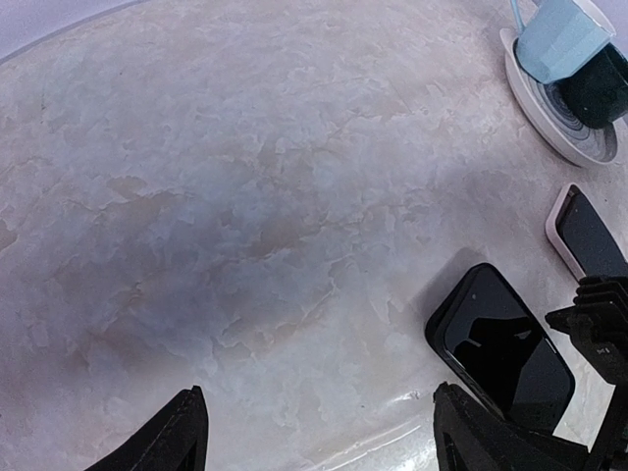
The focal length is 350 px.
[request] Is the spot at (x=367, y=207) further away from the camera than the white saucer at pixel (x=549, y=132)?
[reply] no
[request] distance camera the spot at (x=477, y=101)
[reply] 29.1 centimeters
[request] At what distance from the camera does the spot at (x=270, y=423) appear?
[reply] 17.9 centimeters
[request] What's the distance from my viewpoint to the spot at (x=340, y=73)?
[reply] 26.6 centimeters
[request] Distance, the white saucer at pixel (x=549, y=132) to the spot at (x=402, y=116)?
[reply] 16.3 centimeters
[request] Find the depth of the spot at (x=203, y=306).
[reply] 19.2 centimeters
